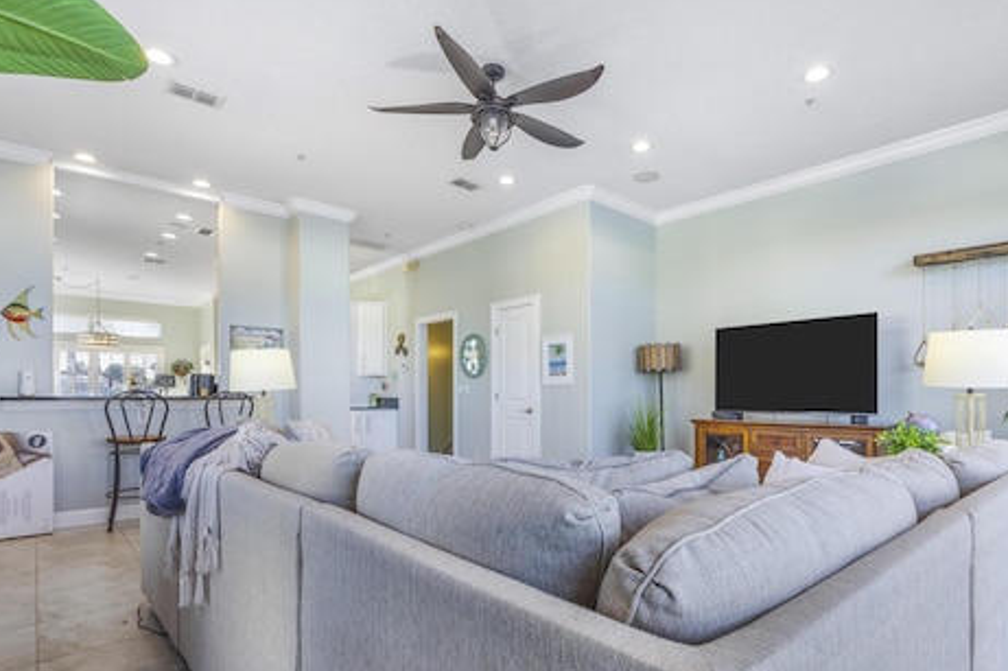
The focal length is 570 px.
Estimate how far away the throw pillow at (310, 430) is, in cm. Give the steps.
Endpoints: (280, 429), (331, 434)
True size ≈ 21.6 cm
Size in the image = sqrt((331 - 280)^2 + (434 - 429)^2) = 51 px
Depth = focal length * true size / size in the image = 570 * 21.6 / 51 = 241.4 cm
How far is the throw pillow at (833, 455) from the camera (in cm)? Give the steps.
Endpoints: (816, 442), (864, 465)
True size ≈ 17.6 cm
Size in the image = sqrt((864 - 816)^2 + (465 - 442)^2) = 53 px
Depth = focal length * true size / size in the image = 570 * 17.6 / 53 = 189.3 cm
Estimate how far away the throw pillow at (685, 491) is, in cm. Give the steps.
Endpoints: (620, 515), (759, 476)
True size ≈ 28.1 cm
Size in the image = sqrt((759 - 620)^2 + (515 - 476)^2) = 144 px
Depth = focal length * true size / size in the image = 570 * 28.1 / 144 = 111.2 cm
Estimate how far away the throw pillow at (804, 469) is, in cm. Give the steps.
Endpoints: (767, 469), (838, 469)
True size ≈ 20.6 cm
Size in the image = 838 - 767 = 71 px
Depth = focal length * true size / size in the image = 570 * 20.6 / 71 = 165.4 cm
